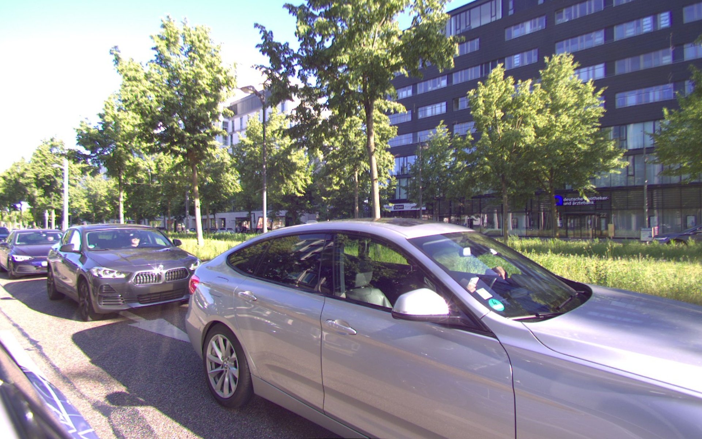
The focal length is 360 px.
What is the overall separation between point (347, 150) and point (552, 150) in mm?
12571

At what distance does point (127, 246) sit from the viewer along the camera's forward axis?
7.69m

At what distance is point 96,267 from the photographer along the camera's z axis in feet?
18.5

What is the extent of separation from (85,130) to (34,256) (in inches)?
572

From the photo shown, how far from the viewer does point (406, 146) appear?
51357 mm

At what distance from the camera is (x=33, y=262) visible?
34.0ft

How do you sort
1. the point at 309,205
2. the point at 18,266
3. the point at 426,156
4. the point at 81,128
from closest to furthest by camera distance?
the point at 18,266 → the point at 81,128 → the point at 426,156 → the point at 309,205

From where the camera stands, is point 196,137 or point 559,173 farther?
point 559,173

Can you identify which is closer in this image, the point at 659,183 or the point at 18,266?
the point at 18,266

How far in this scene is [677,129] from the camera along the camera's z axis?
72.4ft

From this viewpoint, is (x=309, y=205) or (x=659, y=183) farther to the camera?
(x=309, y=205)

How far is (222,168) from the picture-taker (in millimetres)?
37167

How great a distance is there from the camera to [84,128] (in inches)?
862

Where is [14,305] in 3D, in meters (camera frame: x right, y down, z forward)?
(-6.45, 1.64, 7.11)

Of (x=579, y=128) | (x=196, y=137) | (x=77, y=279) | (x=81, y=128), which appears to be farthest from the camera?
(x=579, y=128)

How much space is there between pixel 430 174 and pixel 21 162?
55210 millimetres

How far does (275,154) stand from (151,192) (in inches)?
915

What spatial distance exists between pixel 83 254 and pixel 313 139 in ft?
23.1

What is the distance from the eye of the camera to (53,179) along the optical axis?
3504cm

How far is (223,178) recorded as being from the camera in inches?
1613

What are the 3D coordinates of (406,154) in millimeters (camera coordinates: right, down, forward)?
(8504, -8707, 51149)

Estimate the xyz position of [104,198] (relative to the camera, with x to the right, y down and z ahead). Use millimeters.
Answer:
(-43183, -3478, 65240)

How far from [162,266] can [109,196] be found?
2380 inches
